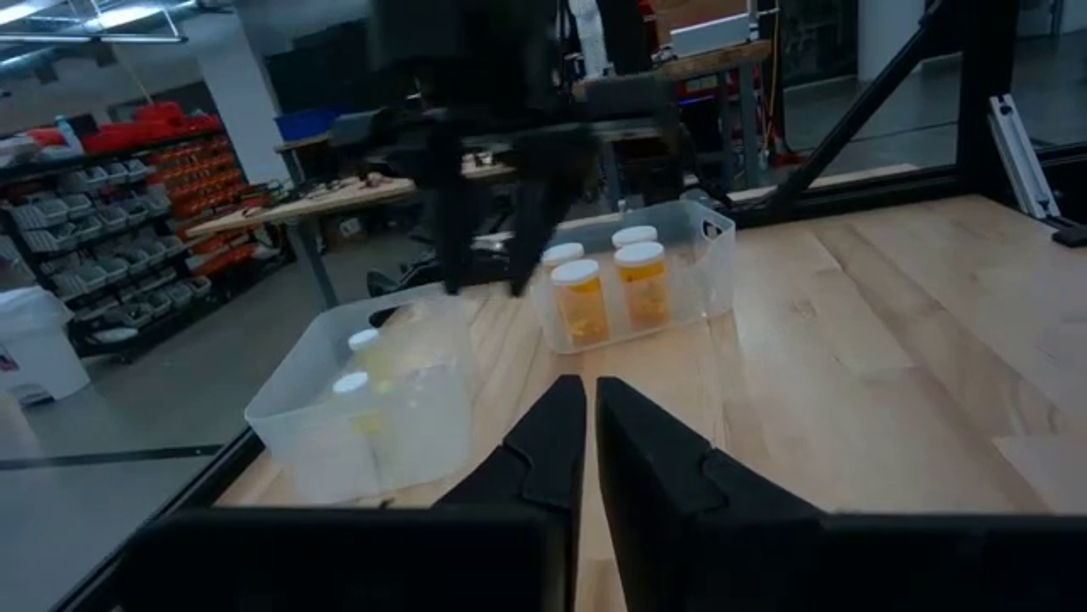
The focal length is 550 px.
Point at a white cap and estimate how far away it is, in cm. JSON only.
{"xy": [580, 271], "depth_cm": 50.7}
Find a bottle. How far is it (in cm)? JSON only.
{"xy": [639, 257], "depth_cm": 50.7}
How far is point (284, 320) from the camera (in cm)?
350.8
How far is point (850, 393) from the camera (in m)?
0.385
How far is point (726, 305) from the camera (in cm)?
52.5
